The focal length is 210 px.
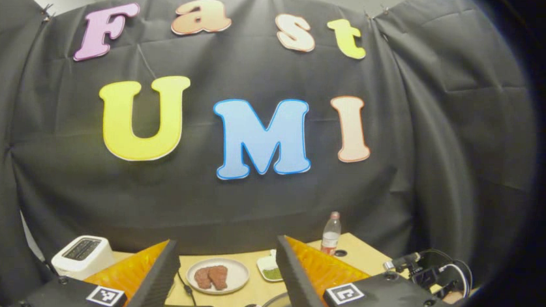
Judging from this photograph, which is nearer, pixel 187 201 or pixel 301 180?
pixel 187 201

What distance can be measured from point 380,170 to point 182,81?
3.226 feet

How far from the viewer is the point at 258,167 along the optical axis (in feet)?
2.47

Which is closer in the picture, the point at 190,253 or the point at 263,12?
the point at 190,253

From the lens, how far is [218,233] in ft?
2.36

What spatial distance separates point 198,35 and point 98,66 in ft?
1.47

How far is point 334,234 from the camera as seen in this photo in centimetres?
64.3

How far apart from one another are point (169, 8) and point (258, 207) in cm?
107.8

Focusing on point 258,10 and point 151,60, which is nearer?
point 151,60

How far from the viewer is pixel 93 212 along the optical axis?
0.54 metres

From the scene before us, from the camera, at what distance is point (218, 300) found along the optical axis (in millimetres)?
449

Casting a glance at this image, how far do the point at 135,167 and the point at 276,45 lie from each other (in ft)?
2.62

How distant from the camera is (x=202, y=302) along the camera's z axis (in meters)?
0.43

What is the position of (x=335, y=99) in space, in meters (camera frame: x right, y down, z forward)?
(0.282, -0.259, 0.845)

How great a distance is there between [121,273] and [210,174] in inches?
25.28

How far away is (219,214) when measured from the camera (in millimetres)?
714

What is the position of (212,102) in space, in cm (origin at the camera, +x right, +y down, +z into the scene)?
(-21.3, -21.0, 70.1)

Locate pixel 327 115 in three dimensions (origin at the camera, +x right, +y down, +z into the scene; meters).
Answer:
(0.236, -0.175, 0.839)

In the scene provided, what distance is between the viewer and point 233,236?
2.423 feet

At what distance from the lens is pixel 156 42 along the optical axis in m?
0.62

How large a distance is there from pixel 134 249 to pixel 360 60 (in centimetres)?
146.9
